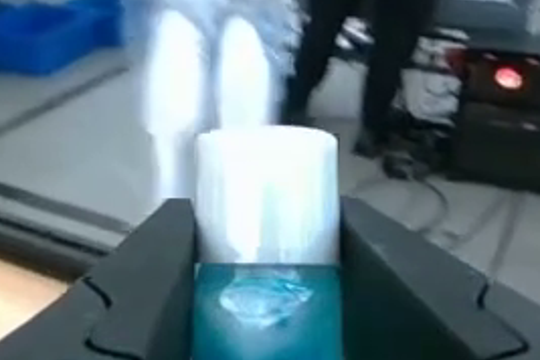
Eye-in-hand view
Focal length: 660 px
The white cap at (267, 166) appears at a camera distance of 9 centimeters.
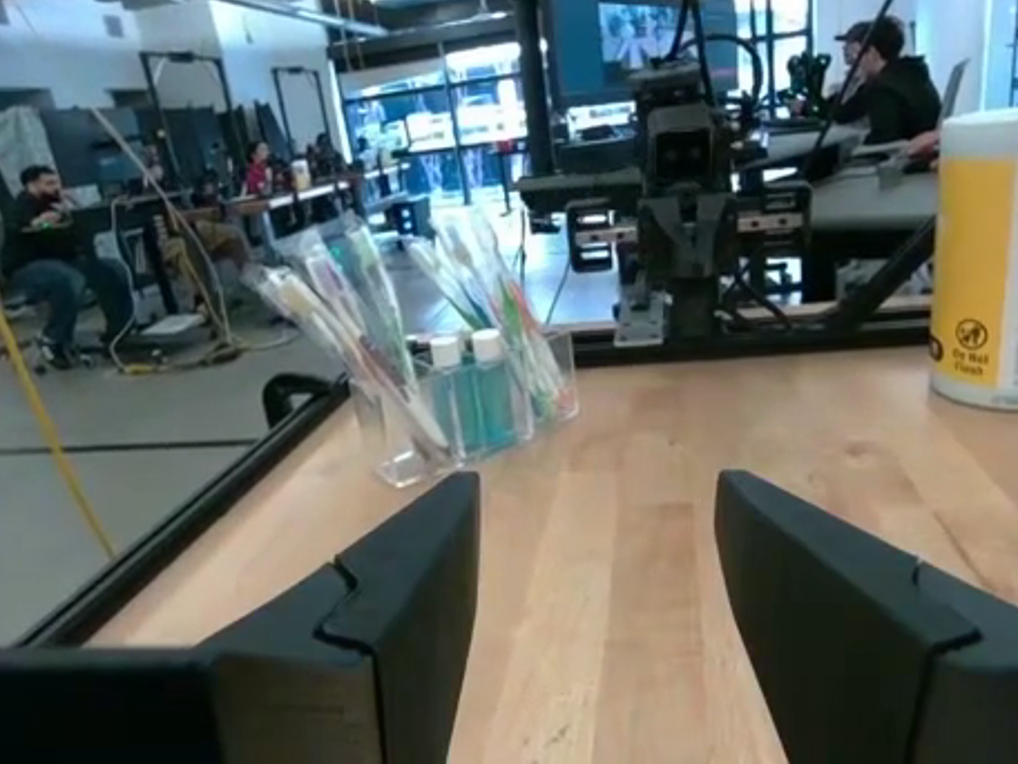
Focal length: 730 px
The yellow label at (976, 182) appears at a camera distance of 50 centimeters.
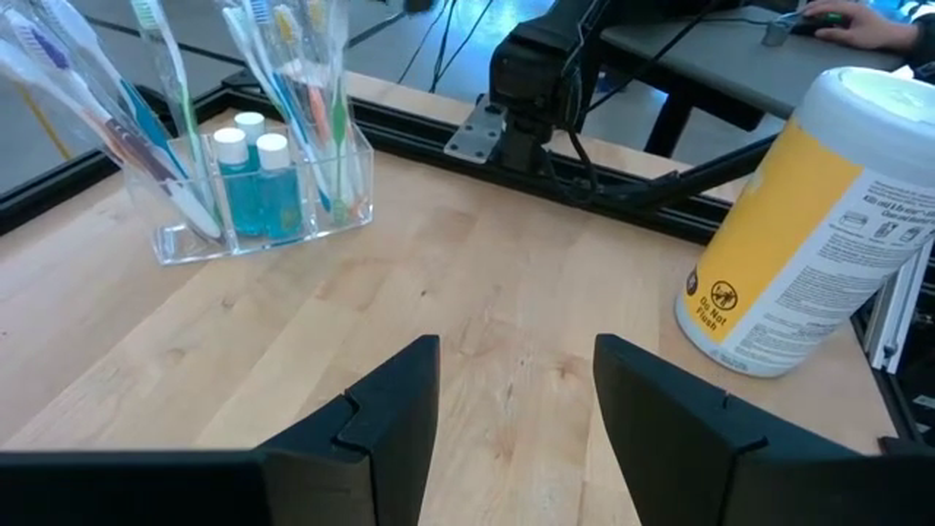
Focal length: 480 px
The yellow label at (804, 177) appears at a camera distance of 29 centimeters.
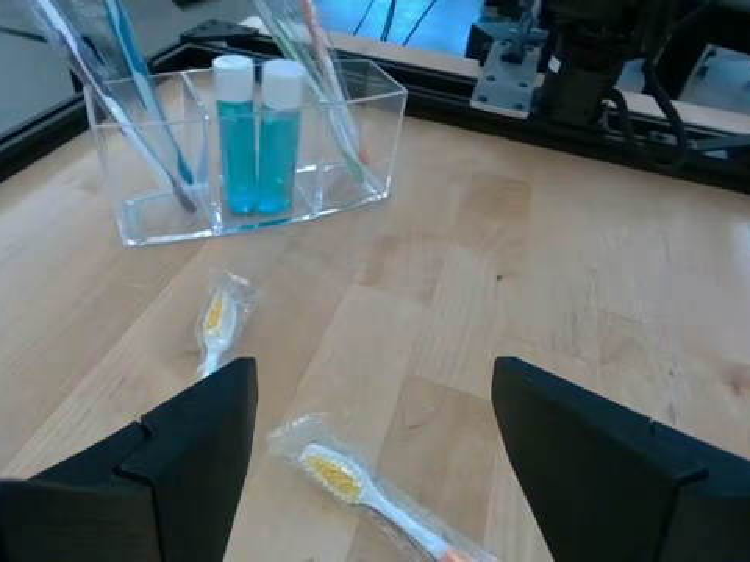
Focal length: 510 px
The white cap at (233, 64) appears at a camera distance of 28 centimeters.
